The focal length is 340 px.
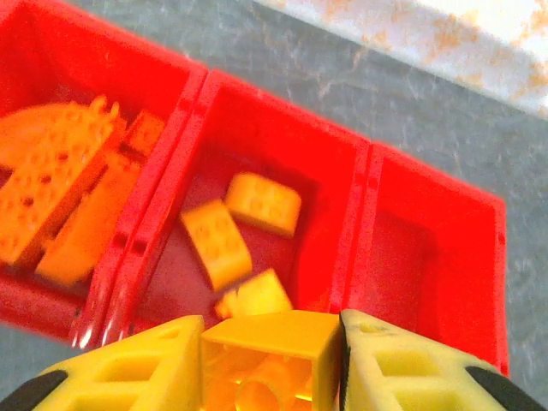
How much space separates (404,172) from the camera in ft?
0.80

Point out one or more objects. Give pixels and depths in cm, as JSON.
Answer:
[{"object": "red plastic bins", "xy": [363, 171], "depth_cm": 22.7}, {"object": "small yellow plastic brick", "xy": [272, 339], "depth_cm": 7.7}]

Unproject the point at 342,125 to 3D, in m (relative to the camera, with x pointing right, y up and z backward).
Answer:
(0.073, 0.081, -0.338)

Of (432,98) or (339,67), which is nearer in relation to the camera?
(339,67)

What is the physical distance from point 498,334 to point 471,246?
2.75 inches

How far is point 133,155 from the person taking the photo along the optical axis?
25.3 cm

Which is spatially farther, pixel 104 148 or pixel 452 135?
pixel 452 135

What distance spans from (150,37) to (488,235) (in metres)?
0.33

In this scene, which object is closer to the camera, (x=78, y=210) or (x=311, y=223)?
(x=78, y=210)

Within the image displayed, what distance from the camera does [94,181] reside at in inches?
8.56

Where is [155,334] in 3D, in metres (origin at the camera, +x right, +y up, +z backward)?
(-0.027, -0.030, -0.078)

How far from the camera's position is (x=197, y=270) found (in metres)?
0.25

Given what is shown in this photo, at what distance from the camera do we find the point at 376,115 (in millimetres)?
357

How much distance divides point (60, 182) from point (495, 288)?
0.29 metres

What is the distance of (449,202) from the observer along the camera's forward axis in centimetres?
26.2

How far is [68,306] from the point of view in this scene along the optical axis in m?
0.18

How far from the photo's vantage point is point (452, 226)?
0.933 feet

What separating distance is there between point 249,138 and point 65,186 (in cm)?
12.8
